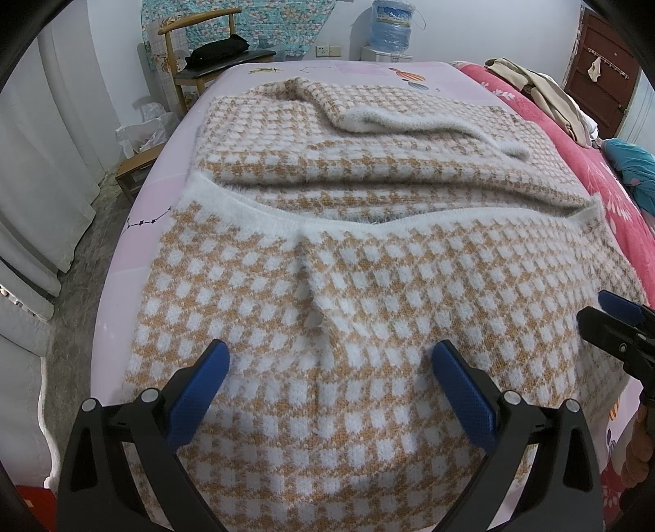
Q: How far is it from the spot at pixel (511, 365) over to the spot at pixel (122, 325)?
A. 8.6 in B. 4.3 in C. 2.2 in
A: A. 8.6 in
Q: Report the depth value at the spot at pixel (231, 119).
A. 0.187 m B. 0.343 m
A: A. 0.187 m
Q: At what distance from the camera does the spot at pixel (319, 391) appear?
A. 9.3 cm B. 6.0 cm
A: A. 9.3 cm
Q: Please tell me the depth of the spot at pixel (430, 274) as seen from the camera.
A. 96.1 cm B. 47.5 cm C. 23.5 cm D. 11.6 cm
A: D. 11.6 cm
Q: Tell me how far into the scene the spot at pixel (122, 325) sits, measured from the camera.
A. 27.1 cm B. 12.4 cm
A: B. 12.4 cm
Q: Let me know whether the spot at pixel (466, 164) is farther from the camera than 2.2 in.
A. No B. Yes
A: B. Yes
